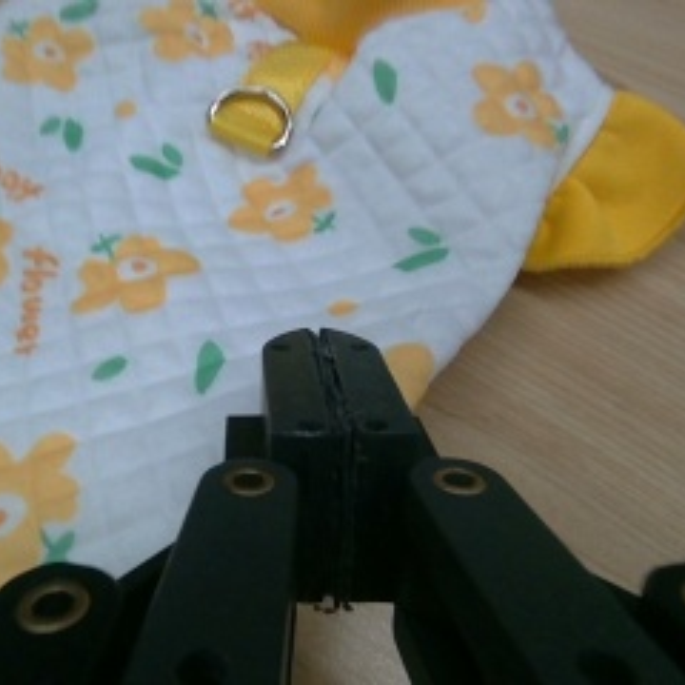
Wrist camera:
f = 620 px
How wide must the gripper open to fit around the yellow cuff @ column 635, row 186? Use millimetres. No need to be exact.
29
